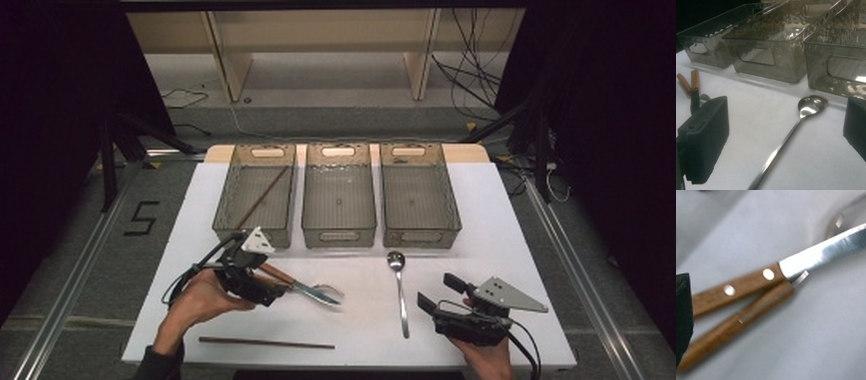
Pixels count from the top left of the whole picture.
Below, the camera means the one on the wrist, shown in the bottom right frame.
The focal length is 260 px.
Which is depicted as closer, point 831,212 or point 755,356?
point 755,356

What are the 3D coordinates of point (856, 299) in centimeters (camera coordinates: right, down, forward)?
(5.9, 1.0, 18.3)

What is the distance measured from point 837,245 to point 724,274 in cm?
8.0

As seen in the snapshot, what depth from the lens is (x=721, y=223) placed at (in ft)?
0.645

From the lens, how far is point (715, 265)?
189 millimetres

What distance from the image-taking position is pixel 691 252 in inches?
7.54

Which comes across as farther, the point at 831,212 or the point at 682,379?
the point at 831,212

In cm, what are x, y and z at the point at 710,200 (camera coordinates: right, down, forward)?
(-4.7, -6.6, 20.1)

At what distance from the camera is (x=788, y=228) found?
19.5 cm

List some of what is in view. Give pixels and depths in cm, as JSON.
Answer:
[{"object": "knife", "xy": [798, 274], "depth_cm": 17.5}]

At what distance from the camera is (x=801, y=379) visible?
0.171 meters

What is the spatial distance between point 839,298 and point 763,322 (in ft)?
0.180

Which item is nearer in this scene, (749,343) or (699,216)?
(749,343)

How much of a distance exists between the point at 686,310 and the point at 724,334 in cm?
7.9

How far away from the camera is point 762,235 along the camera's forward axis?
0.194 meters

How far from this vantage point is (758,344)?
17.6 centimetres

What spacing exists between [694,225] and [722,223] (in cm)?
2.1

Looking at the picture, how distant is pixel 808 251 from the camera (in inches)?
6.93
